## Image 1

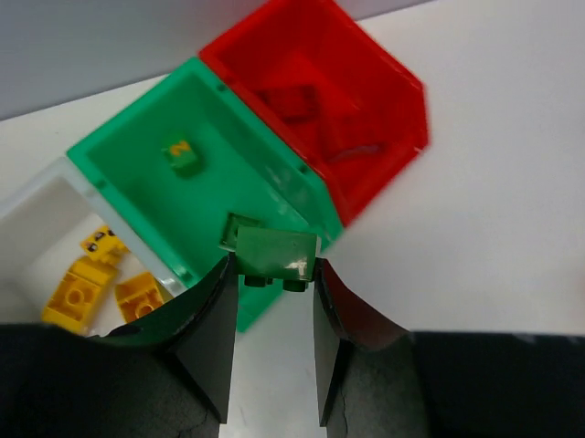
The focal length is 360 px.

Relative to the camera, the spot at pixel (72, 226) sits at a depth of 31 cm.
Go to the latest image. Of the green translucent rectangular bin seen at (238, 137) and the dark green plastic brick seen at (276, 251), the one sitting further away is the green translucent rectangular bin.
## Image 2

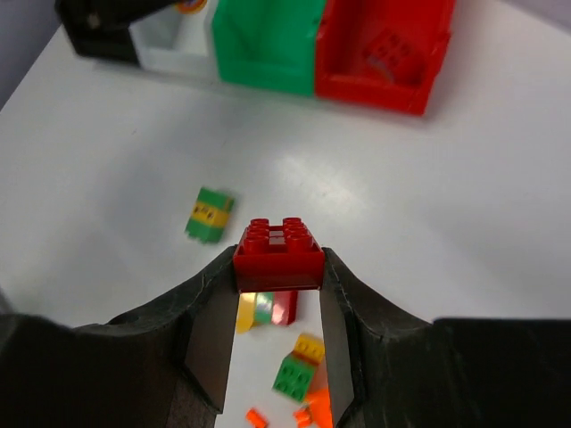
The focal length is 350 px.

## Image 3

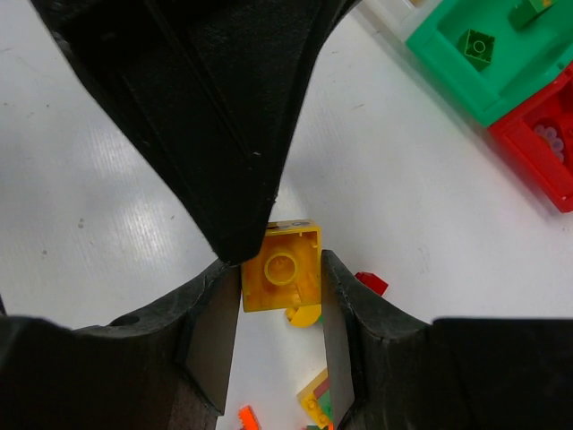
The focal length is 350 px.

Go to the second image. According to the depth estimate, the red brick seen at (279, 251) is 14 cm from the camera.
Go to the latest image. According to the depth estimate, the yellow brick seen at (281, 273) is 14 cm from the camera.
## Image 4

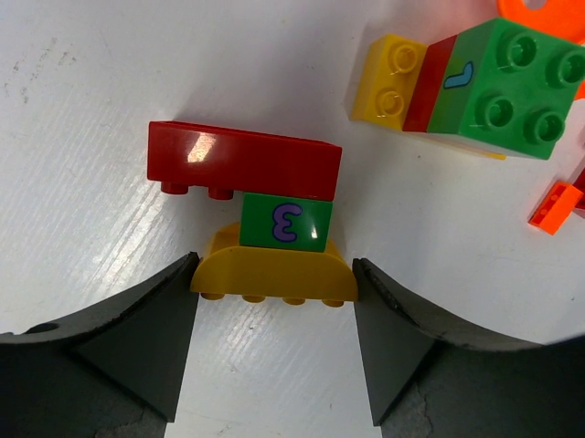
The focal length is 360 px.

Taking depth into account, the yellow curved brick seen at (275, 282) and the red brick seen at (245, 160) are 4 cm apart.
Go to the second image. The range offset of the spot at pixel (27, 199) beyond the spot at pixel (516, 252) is 18 cm.
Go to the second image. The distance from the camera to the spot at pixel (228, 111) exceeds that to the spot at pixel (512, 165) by 10 cm.
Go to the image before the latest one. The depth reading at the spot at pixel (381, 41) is 38 cm.
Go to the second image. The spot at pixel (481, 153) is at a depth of 37 cm.
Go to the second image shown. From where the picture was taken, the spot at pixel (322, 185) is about 41 cm away.
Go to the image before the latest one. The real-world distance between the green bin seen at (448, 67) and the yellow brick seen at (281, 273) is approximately 31 cm.
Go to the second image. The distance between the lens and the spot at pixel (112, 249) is 47 cm.
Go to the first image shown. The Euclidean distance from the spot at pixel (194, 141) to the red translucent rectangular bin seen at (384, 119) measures 17 cm.
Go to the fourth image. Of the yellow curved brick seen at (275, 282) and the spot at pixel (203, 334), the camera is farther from the spot at pixel (203, 334).
